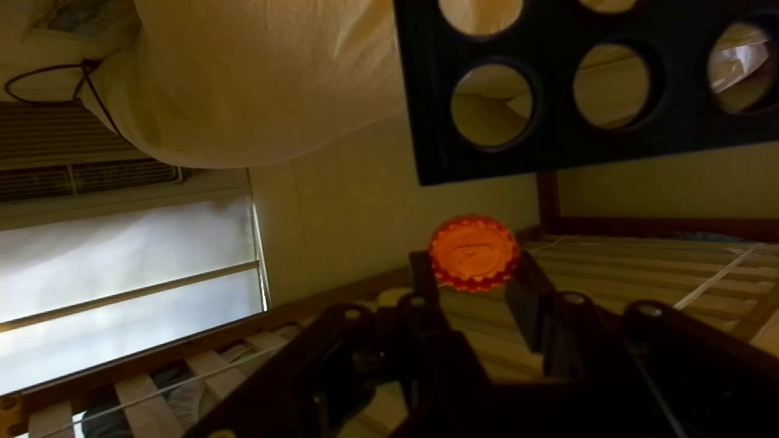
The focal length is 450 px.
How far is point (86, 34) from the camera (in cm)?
50.6
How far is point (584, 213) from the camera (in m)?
1.90
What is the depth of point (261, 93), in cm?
41.5
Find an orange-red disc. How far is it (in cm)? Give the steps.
Location: (475, 250)
Edges: (432, 259), (517, 246)
Apparent size = √((517 − 432)² + (259 − 246)²) = 86 px
Actual size ≈ 3.0 cm
Depth = focal length × actual size ÷ apparent size = 450 × 3.0 ÷ 86 = 15.7 cm
